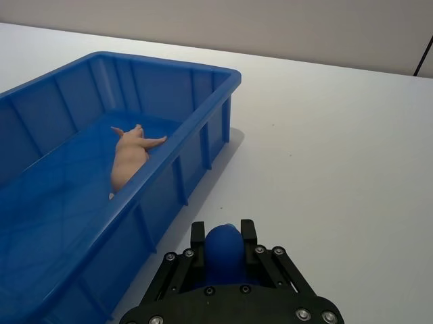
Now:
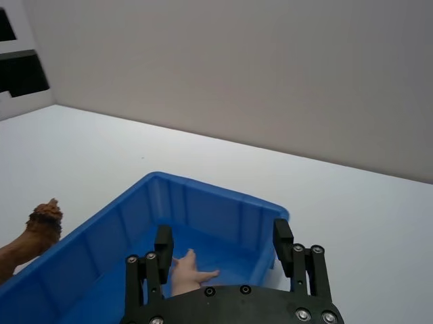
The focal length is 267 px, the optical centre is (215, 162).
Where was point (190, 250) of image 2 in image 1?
[138, 125]
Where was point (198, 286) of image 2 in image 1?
[144, 152]
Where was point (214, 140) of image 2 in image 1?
[178, 47]
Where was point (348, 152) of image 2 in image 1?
[318, 48]
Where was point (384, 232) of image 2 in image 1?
[347, 113]
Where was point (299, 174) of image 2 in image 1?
[266, 71]
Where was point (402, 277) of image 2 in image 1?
[359, 145]
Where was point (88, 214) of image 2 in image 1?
hidden
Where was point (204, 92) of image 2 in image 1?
out of view
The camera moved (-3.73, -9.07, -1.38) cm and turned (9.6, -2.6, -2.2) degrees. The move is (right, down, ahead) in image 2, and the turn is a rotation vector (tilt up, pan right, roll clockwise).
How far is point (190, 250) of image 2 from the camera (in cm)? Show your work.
Match in image 1: (138, 125)
Lens distortion: small
Without the rotation = (138, 125) rotated by (-9.6, 2.6, 2.2) degrees = (152, 168)
Parallax in y = 168 − 250 = -82 px
Pixels from centre = 168 − 162 = 6 px
Depth = (focal length × move down − pixels from centre × move ahead) / parallax = (267 × (-9.07) − 6 × (-1.38)) / (-82) = (-2421.69 − (-8.28)) / (-82) = -2413.41 / (-82) = 29.4 cm
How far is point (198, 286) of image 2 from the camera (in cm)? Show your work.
Match in image 1: (144, 152)
Lens distortion: small
Without the rotation = (144, 152) rotated by (-9.6, 2.6, 2.2) degrees = (156, 194)
Parallax in y = 194 − 286 = -92 px
Pixels from centre = 194 − 162 = 32 px
Depth = (focal length × move down − pixels from centre × move ahead) / parallax = (267 × (-9.07) − 32 × (-1.38)) / (-92) = (-2421.69 − (-44.16)) / (-92) = -2377.53 / (-92) = 25.8 cm
